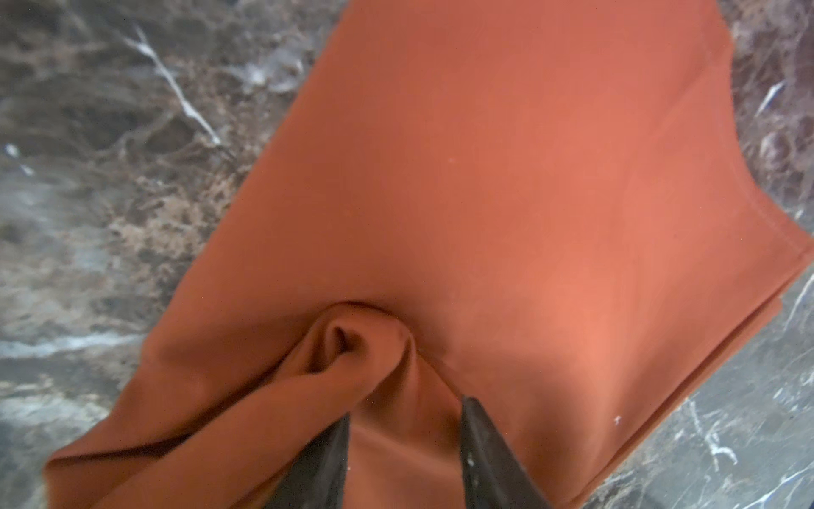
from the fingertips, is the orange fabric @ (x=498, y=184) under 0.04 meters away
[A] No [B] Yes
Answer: A
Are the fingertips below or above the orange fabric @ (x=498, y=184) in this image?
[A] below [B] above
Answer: A
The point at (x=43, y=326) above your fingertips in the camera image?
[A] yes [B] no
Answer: A
